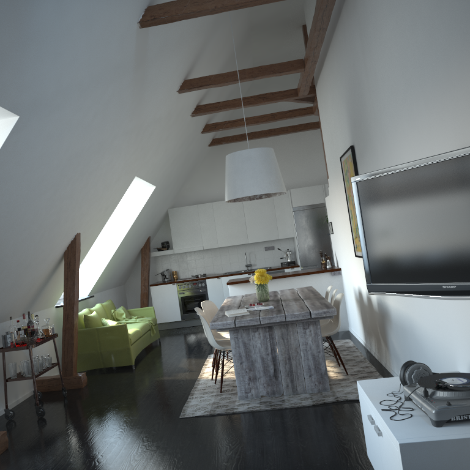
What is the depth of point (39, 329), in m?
5.80
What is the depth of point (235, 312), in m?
5.26
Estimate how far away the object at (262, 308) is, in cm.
545.3
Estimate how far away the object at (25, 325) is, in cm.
612.5
